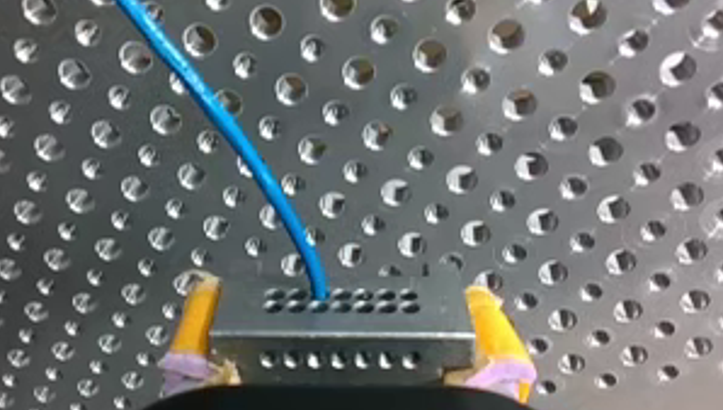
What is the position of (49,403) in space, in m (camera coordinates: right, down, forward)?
(-0.125, 0.080, 0.290)

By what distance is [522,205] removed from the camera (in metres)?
0.218

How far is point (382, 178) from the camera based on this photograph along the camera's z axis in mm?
218

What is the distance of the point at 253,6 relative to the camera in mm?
192

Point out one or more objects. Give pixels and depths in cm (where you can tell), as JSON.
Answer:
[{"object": "perforated tabletop", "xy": [602, 132], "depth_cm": 20.3}, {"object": "blue cable", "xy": [180, 71]}, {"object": "grey connector", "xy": [338, 333]}]

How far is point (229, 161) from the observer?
21.9 cm

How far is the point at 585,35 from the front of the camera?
0.189 m

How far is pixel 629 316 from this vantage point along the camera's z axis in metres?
0.239

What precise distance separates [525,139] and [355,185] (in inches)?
2.01

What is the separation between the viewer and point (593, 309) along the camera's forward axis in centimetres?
23.8

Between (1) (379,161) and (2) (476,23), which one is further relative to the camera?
(1) (379,161)

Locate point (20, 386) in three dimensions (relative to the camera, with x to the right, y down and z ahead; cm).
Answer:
(-13.5, 7.2, 28.6)

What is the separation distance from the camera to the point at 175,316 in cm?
25.8

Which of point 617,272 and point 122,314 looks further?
point 122,314

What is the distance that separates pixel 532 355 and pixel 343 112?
0.356ft

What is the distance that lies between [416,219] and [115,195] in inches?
3.76

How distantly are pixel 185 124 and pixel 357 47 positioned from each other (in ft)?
0.187

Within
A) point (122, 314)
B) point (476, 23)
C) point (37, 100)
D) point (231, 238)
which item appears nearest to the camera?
point (476, 23)
